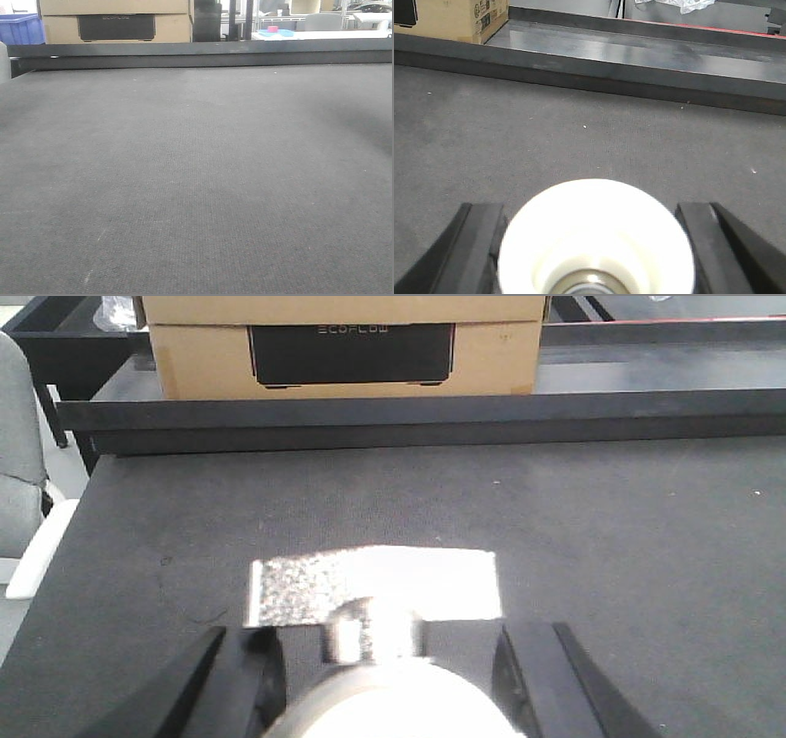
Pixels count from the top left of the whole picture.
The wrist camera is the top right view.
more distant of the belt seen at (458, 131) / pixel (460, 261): the belt seen at (458, 131)
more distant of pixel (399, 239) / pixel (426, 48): pixel (426, 48)
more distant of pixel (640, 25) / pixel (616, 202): pixel (640, 25)
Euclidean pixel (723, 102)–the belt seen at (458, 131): 54.2 cm
